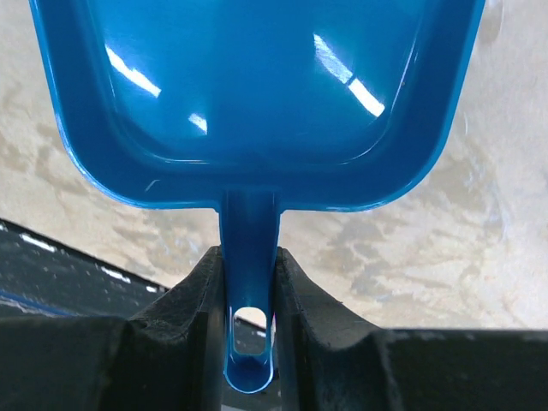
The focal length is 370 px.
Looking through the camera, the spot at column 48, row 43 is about 10.2 cm away.
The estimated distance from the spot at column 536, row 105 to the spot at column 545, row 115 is 0.7 cm.
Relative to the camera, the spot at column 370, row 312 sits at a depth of 26.0 cm.
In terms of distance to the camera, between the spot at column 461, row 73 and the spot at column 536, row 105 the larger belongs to the spot at column 536, row 105.
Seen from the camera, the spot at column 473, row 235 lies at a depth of 20.7 cm.
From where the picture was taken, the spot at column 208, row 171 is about 13.7 cm away.
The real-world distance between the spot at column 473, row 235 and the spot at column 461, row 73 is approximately 12.5 cm.
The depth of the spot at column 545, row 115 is 15.7 cm.
